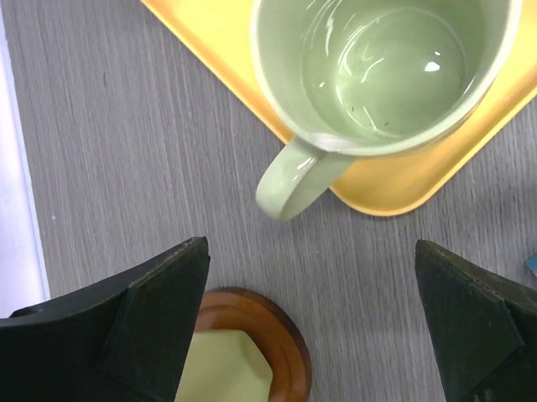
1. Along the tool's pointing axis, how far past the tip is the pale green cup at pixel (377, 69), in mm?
105 mm
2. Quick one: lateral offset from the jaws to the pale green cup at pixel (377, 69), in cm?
Right 3.7 cm
